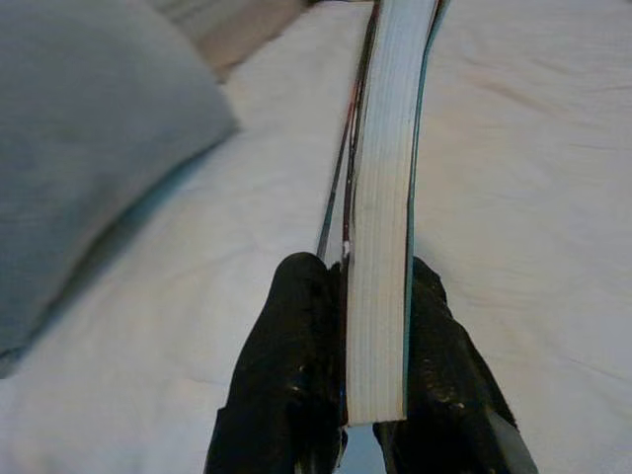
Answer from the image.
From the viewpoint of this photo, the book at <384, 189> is 2.5 in away.
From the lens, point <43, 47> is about 12.9 in away.
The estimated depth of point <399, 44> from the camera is 2.7 in.
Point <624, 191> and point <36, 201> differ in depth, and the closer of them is point <36, 201>.
